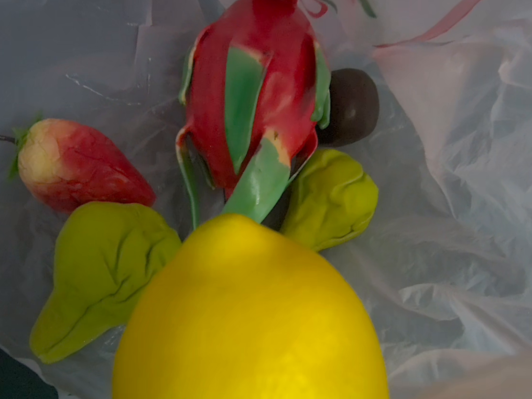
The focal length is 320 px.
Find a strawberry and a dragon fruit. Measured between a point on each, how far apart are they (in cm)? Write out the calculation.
Strawberry: pixel (80, 169), depth ≈ 16.9 cm
Dragon fruit: pixel (259, 88), depth ≈ 17.4 cm
Gap in the image plane ≈ 10.3 cm
Depth gap = 17.4 - 16.9 = 0.5 cm
Total distance = sqrt(gap in the image plane^2 + depth gap^2) = sqrt(10.3^2 + 0.5^2) = 10.3 cm
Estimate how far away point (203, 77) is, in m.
0.193
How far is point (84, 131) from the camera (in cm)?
17.5
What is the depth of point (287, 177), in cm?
19.8
